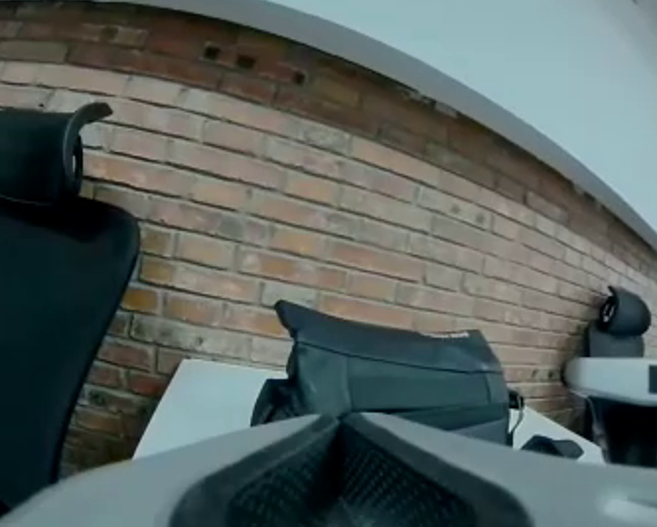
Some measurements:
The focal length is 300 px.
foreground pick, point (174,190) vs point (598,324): point (174,190)
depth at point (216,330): 570 mm
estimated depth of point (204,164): 549 mm
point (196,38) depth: 521 mm
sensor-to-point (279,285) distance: 599 mm
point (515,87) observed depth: 567 mm
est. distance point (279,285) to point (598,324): 1059 mm
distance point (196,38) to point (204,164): 287 mm
